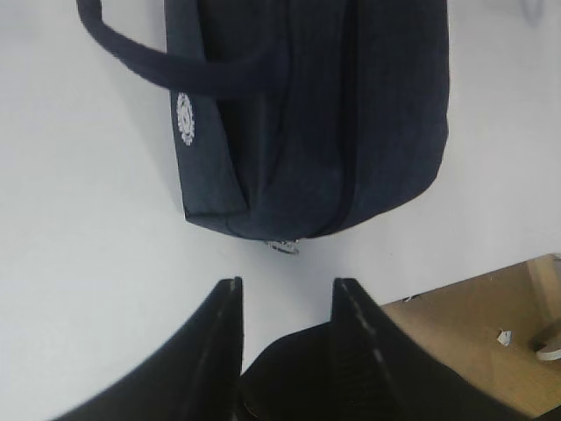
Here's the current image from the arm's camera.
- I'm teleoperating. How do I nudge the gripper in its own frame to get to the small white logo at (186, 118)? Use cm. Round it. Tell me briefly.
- 7 cm left, 1 cm up and 21 cm forward, relative to the hand.
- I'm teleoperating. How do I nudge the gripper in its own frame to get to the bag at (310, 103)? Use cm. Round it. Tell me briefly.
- 1 cm right, 4 cm up and 9 cm forward, relative to the hand.
